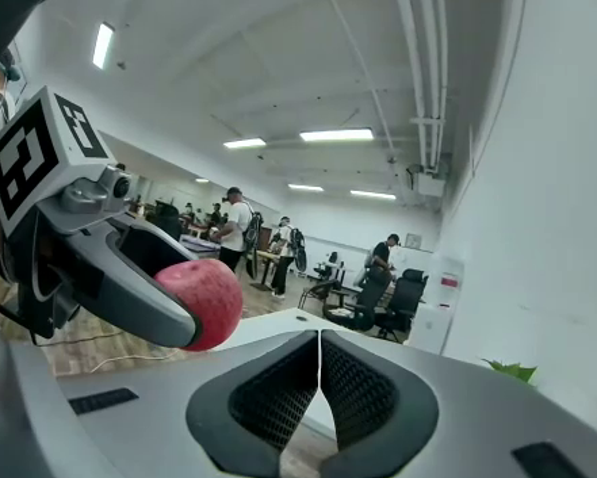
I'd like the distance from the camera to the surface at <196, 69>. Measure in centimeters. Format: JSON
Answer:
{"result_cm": 289.6}
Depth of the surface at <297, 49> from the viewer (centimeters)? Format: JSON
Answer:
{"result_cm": 215.1}
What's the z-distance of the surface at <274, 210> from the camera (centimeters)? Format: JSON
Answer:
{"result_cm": 576.1}
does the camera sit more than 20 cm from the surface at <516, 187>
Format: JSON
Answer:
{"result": true}
